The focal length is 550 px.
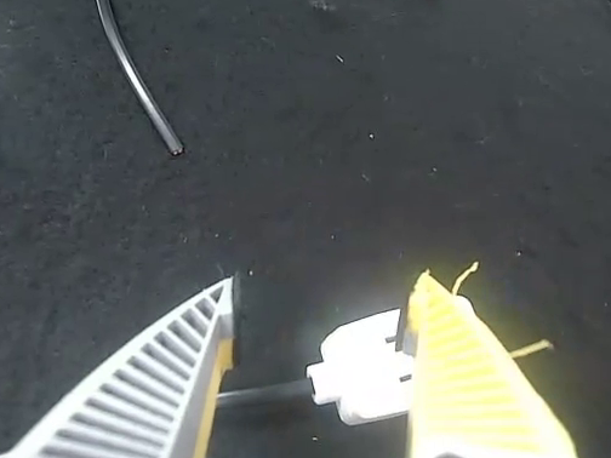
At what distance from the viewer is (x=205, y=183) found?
0.200 meters

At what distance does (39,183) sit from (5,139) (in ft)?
0.072

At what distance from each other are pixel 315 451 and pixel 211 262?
0.223ft

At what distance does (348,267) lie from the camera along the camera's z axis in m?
0.196

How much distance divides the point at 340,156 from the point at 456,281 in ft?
0.213

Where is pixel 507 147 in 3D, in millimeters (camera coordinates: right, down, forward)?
(86, -35, 237)

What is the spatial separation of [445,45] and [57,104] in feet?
0.564

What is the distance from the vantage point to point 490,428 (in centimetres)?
8.5

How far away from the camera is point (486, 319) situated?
0.198m

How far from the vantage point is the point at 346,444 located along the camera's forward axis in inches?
6.67

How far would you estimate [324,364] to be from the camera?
0.168 meters

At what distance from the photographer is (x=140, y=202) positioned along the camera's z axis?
0.626ft

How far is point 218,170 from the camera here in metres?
0.204

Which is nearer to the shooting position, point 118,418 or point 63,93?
point 118,418

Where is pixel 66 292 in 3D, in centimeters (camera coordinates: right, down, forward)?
(-7.5, 2.0, 17.2)

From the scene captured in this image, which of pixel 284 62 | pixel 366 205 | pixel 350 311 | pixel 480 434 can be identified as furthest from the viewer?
pixel 284 62

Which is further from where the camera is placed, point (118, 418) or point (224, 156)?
point (224, 156)
